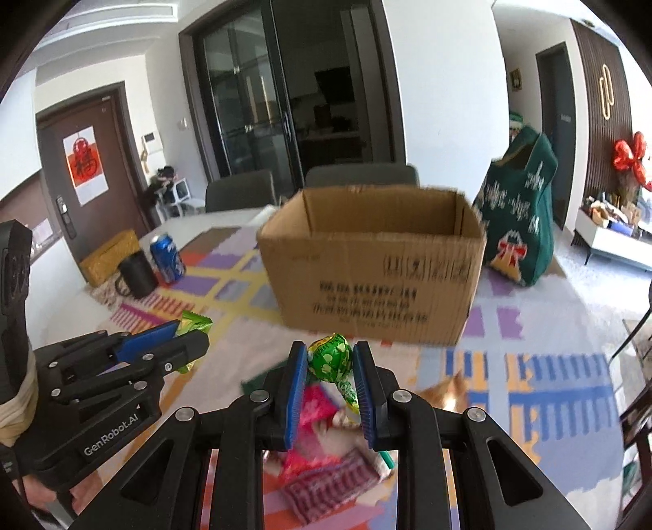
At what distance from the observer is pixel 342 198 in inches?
13.69

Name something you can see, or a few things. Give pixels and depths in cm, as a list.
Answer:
- open cardboard box (375, 261): 22.7 cm
- blue can (167, 259): 47.4 cm
- black mug (136, 274): 45.6 cm
- pink packet (313, 407): 21.8 cm
- green lollipop (330, 359): 12.1 cm
- green gift bag (521, 220): 28.7 cm

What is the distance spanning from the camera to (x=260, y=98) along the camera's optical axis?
136.6 centimetres

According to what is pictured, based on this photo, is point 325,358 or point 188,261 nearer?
point 325,358

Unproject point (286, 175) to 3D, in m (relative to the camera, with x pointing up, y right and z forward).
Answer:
(0.763, -0.313, 1.701)

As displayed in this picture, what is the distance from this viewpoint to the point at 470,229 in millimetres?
243

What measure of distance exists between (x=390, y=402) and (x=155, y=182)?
97.13 inches

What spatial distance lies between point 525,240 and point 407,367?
0.856 feet

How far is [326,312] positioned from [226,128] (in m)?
1.958

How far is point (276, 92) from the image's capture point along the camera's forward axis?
1291 mm

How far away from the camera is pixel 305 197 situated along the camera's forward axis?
1.192 feet

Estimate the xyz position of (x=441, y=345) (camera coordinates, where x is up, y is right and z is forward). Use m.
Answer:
(-0.078, 0.136, 0.276)

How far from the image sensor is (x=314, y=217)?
0.381 metres

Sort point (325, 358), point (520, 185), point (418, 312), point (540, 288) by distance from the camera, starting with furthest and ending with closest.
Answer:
1. point (540, 288)
2. point (520, 185)
3. point (418, 312)
4. point (325, 358)

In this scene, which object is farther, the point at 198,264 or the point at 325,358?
the point at 198,264

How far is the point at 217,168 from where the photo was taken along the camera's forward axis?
179.9 cm

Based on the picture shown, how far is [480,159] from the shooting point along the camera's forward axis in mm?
1068

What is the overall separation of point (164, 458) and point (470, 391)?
0.906 feet
